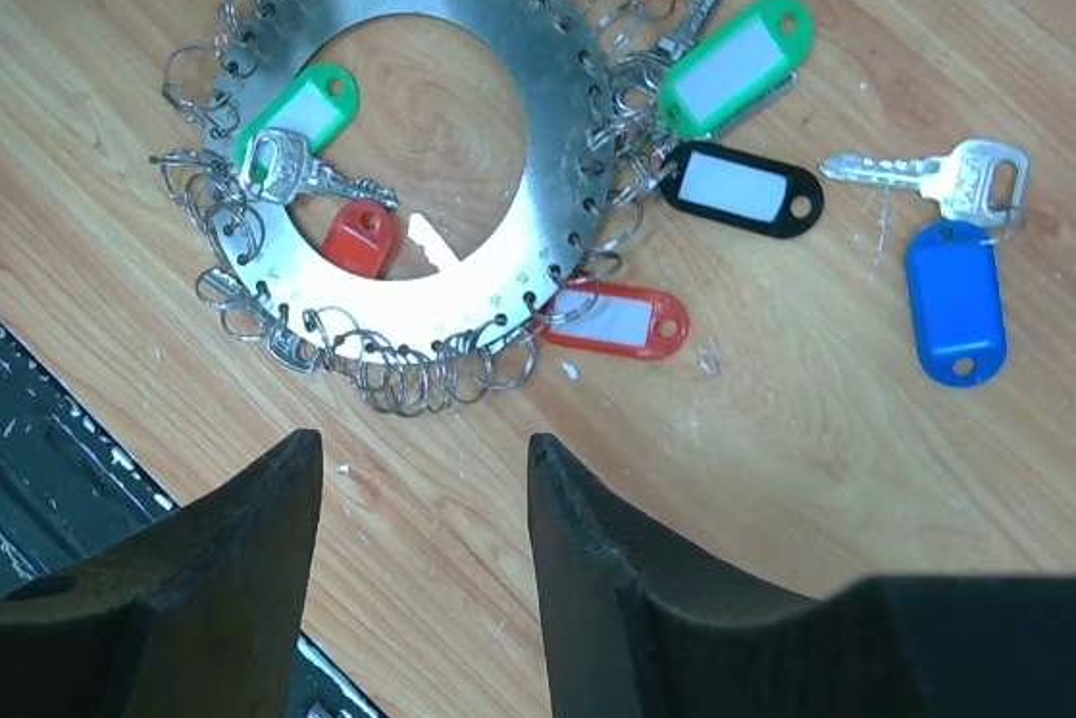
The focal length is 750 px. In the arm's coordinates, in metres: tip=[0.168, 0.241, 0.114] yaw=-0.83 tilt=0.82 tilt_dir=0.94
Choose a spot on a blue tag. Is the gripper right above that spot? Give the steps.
Blue tag: pixel (949, 260)
Where the gripper would land: (497, 391)
Gap right in the image: about 0.130 m
Gap up in the image: about 0.042 m
Image right, in the arm's axes = (cos(yaw), sin(yaw)) = (cos(-0.83), sin(-0.83)) = (0.675, -0.738)
Image up, in the arm's axes = (-sin(yaw), cos(yaw)) = (0.738, 0.675)
Move = gap right * image right + gap up * image up = 0.130 * (0.675, -0.738) + 0.042 * (0.738, 0.675) = (0.119, -0.068) m
Goal = tip + move = (0.168, 0.241) + (0.119, -0.068) = (0.287, 0.173) m
Length of the move = sqrt(0.119^2 + (-0.068)^2) = 0.137 m
Lined up (within 0.02 m)? 0.137 >= 0.02, so no
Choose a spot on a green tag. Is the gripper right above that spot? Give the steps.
Green tag: pixel (761, 45)
Where the gripper would land: (497, 391)
Gap right in the image: about 0.077 m
Gap up in the image: about 0.104 m
Image right, in the arm's axes = (cos(yaw), sin(yaw)) = (cos(-0.83), sin(-0.83)) = (0.675, -0.738)
Image up, in the arm's axes = (-sin(yaw), cos(yaw)) = (0.738, 0.675)
Move = gap right * image right + gap up * image up = 0.077 * (0.675, -0.738) + 0.104 * (0.738, 0.675) = (0.129, 0.013) m
Goal = tip + move = (0.168, 0.241) + (0.129, 0.013) = (0.297, 0.254) m
Length of the move = sqrt(0.129^2 + 0.013^2) = 0.130 m
Lined up (within 0.02 m)? 0.130 >= 0.02, so no
